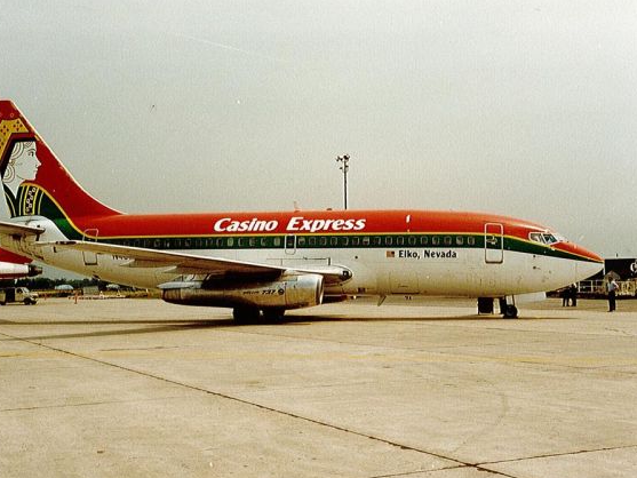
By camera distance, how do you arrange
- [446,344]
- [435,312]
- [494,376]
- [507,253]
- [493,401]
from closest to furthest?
[493,401] → [494,376] → [446,344] → [507,253] → [435,312]

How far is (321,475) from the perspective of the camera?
5192mm

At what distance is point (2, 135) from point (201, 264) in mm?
10123

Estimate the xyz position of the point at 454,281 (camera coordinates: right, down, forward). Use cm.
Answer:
(407, 128, 2204)

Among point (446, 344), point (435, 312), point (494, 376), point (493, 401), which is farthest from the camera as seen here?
point (435, 312)

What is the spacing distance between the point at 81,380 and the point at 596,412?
263 inches

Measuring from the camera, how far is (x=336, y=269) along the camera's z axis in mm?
22421

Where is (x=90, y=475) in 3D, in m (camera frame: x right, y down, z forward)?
(-1.63, 1.69, 5.24)

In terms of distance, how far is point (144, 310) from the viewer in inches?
1325

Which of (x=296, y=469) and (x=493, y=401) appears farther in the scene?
(x=493, y=401)

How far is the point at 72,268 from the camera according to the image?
2488cm

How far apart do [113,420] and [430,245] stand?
1586 cm

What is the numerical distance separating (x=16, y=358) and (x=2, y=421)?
247 inches

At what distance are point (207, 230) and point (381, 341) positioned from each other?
9.88 m

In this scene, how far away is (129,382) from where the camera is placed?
32.4ft

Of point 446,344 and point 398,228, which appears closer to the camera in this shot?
point 446,344

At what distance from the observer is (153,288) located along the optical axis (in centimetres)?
2391

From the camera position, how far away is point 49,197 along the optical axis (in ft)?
82.4

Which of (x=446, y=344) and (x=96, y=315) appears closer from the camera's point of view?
(x=446, y=344)

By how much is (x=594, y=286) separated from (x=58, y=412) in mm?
47138

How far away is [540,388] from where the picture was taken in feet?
29.3

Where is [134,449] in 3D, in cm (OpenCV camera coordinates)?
(-150, 172, 599)

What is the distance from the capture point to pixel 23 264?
151 ft
